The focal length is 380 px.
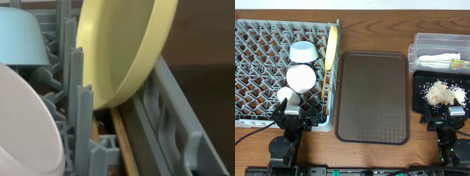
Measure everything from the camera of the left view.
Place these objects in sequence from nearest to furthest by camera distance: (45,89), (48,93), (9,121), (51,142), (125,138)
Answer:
(9,121) → (51,142) → (125,138) → (48,93) → (45,89)

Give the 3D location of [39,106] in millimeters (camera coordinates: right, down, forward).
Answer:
(-53, 13, 254)

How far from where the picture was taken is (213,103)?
40.9cm

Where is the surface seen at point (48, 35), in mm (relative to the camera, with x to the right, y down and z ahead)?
(-87, -67, 468)

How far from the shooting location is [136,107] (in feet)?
1.002

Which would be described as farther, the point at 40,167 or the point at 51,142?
the point at 51,142

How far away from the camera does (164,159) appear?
0.860 ft

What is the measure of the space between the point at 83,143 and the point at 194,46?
0.280 meters

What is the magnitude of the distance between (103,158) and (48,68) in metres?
0.212

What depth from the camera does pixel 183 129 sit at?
230 millimetres

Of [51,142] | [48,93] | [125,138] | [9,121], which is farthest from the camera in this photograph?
[48,93]

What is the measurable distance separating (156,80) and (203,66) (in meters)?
0.199

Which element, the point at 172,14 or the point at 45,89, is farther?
the point at 45,89

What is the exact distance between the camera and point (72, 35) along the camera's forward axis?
403mm

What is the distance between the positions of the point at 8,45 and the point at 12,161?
116 millimetres

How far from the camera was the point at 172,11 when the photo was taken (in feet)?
0.818

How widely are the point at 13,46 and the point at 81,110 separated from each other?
0.246 feet

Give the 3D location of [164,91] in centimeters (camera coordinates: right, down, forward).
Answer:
(2.9, 0.2, 25.7)

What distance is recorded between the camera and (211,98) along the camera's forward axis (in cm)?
41.6

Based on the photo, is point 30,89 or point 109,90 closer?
point 30,89

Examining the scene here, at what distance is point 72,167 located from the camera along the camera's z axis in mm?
300

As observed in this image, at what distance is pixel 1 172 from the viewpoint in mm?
185

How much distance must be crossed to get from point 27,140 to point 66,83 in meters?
0.171
